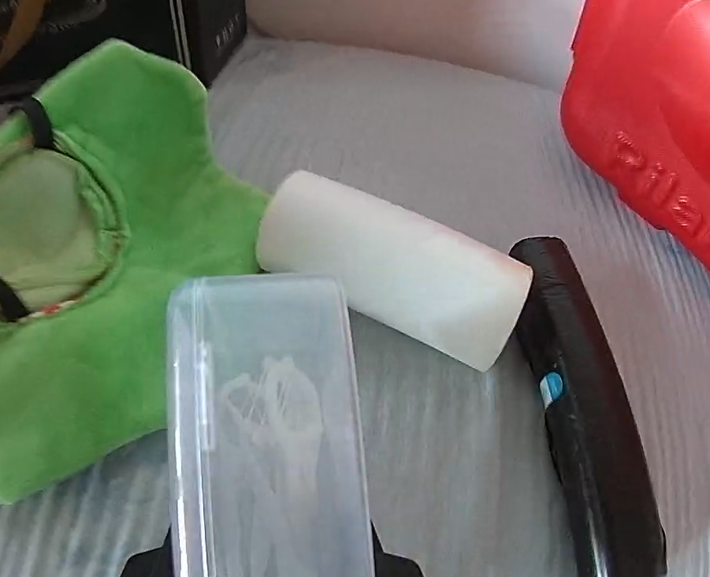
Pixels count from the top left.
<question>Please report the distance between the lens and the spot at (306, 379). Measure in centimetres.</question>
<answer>7.8 cm</answer>
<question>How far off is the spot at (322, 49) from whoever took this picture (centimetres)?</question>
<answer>36.4 cm</answer>
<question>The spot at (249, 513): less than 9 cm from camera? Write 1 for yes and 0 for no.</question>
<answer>1</answer>
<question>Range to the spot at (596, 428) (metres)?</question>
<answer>0.158 m</answer>
